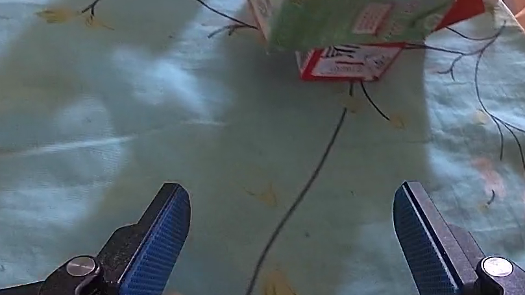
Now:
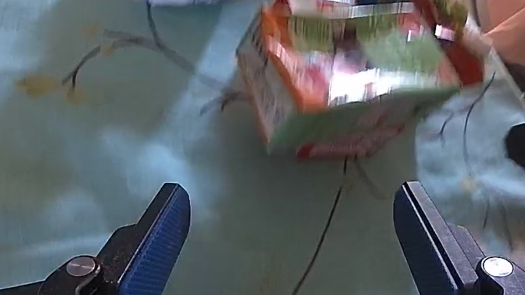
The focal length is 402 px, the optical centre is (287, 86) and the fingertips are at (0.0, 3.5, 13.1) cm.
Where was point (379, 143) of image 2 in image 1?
[383, 65]
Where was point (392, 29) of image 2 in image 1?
out of view
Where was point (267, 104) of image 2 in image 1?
[265, 11]
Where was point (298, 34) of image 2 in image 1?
out of view
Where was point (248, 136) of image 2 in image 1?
[254, 55]
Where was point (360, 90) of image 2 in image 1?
out of view
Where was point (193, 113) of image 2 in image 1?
[202, 37]
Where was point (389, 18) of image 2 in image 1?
out of view
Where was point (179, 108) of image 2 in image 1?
[188, 33]
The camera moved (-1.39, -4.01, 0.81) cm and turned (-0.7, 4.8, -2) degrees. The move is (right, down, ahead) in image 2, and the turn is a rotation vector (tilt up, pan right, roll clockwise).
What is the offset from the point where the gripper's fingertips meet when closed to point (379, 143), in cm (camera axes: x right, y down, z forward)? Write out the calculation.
In image 1: (383, 65)
Lens distortion: small
Corrected for the turn = (383, 65) rotated by (0.7, -4.8, 2) degrees = (349, 63)
Disparity in y = 63 - 143 = -80 px
Pixels from centre = 63 - 86 = -23 px
Depth = (focal length * move down - pixels from centre * move ahead) / disparity = (402 * (-4.01) - (-23) * 0.81) / (-80) = (-1612.02 - (-18.63)) / (-80) = -1593.39 / (-80) = 19.9 cm
Right of the camera ~ 4.7 cm
Down from the camera ~ 2.9 cm
From the fingertips = (right, down, depth) - fingertips = (4.7, 2.9, 19.9) - (0.0, 3.5, 13.1) = (4.7, -0.6, 6.8) cm
Between the fingers? no
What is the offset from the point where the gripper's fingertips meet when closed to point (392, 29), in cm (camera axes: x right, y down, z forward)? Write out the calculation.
In image 1: out of view, so can't triangulate
Depth by eye ~ 17.2 cm
Right of the camera = (x - centre x) * depth / focal length = (392 - 287) * 17.2 / 402 = 4.5 cm
Down from the camera = (y - centre y) * depth / focal length = (29 - 86) * 17.2 / 402 = -2.4 cm
From the fingertips = (right, down, depth) - fingertips = (4.5, -2.4, 17.2) - (0.0, 3.5, 13.1) = (4.5, -5.9, 4.1) cm
Between the fingers? no
